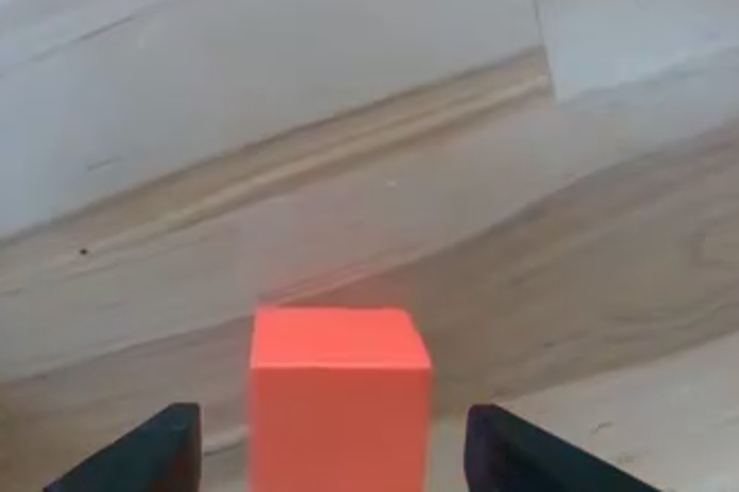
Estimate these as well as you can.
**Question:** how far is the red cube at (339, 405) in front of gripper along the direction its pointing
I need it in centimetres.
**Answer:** The red cube at (339, 405) is 1.0 centimetres ahead.

